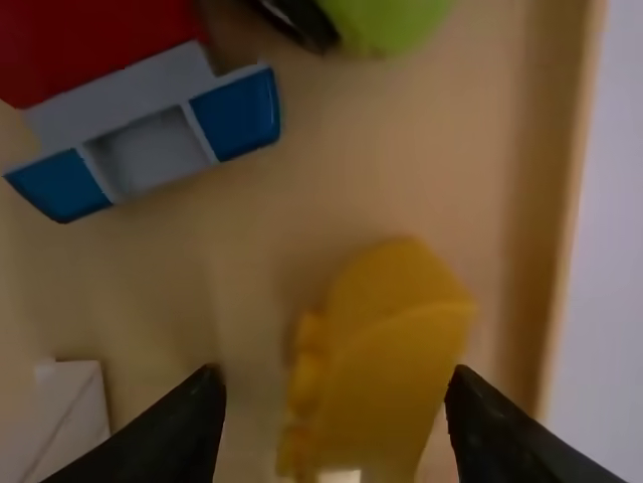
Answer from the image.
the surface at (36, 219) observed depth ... 0.085 m
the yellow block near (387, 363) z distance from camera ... 0.063 m
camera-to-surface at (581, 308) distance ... 0.099 m
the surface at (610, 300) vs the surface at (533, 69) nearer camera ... The surface at (533, 69)
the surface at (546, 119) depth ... 0.081 m
